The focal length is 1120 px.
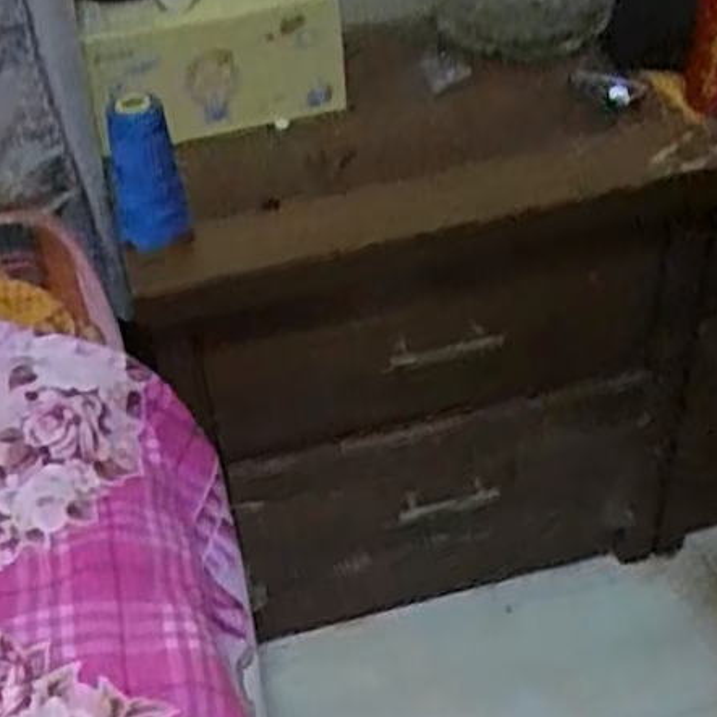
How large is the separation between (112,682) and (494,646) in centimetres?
56.7

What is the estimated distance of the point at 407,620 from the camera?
109.4 cm

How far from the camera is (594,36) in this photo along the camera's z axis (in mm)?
1007

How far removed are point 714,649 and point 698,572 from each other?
0.289 ft

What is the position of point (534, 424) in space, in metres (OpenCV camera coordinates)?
(0.149, 0.057, 0.958)

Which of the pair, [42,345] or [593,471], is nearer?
[42,345]

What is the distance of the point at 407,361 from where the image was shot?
0.88 meters

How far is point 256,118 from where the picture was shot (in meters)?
0.87

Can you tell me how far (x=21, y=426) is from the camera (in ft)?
2.19

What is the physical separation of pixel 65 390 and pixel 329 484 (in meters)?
0.31

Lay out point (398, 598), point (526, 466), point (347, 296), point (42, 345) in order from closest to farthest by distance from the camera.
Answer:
point (42, 345), point (347, 296), point (526, 466), point (398, 598)

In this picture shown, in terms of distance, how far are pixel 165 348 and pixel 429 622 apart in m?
0.44

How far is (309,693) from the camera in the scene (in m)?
1.05

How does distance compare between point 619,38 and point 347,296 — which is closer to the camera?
point 347,296

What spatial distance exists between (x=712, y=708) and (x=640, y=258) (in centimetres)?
41.8

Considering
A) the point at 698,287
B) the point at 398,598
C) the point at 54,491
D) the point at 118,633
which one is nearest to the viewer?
the point at 118,633

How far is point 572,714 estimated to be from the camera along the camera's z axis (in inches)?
40.03

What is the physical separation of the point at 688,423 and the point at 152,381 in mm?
516

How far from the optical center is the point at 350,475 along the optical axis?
37.24 inches

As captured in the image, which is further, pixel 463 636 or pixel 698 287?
pixel 463 636

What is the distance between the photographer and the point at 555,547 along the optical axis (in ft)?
3.64

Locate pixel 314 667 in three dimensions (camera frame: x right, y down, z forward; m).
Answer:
(-0.042, 0.296, 1.063)

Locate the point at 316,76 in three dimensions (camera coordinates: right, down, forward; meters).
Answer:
(-0.033, -0.218, 0.870)
